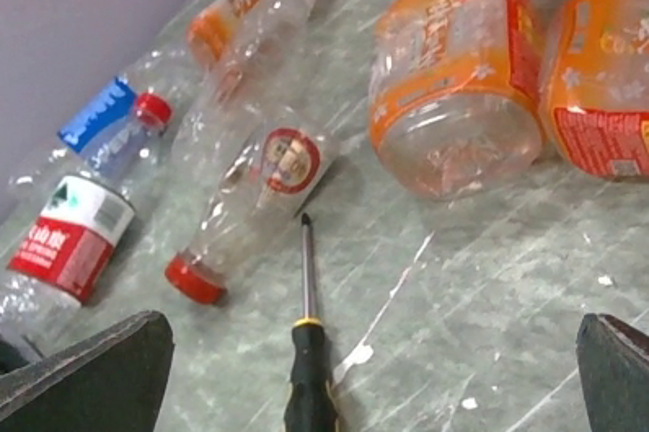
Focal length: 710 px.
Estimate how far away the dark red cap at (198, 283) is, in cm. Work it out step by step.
True size ≈ 4.1 cm
Edge pixels: (170, 264), (220, 298)
Size in the image = √((220 − 170)² + (298 − 264)²) = 60 px
Depth = focal length × true size ÷ size in the image = 710 × 4.1 ÷ 60 = 48.5 cm
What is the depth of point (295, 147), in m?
0.472
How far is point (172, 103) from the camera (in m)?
0.627
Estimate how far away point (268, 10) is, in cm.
60.2
